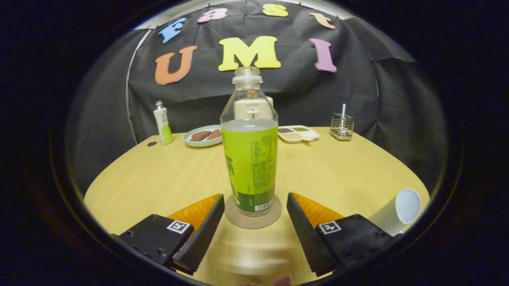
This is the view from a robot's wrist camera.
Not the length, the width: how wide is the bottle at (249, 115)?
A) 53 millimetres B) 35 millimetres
A
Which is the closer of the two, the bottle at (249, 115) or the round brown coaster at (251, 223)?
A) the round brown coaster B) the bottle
B
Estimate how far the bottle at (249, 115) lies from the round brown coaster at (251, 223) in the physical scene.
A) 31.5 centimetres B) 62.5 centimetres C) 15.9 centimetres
C
